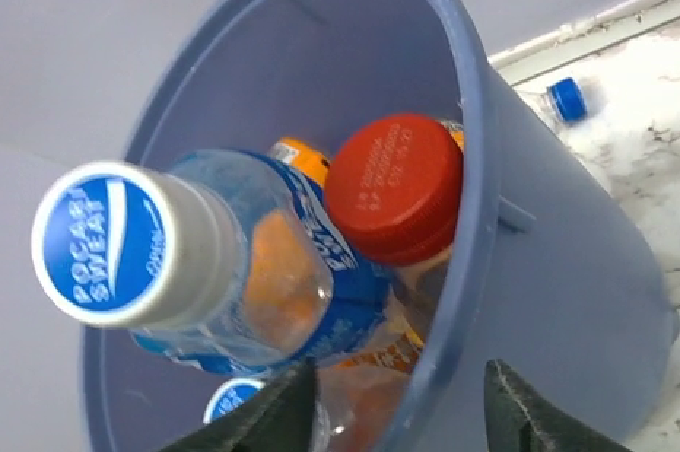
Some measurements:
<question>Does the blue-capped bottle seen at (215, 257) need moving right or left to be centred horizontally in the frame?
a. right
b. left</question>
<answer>a</answer>
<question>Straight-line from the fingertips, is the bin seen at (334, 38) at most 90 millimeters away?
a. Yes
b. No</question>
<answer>b</answer>
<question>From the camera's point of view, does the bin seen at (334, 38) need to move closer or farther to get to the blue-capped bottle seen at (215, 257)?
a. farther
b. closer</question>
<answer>b</answer>
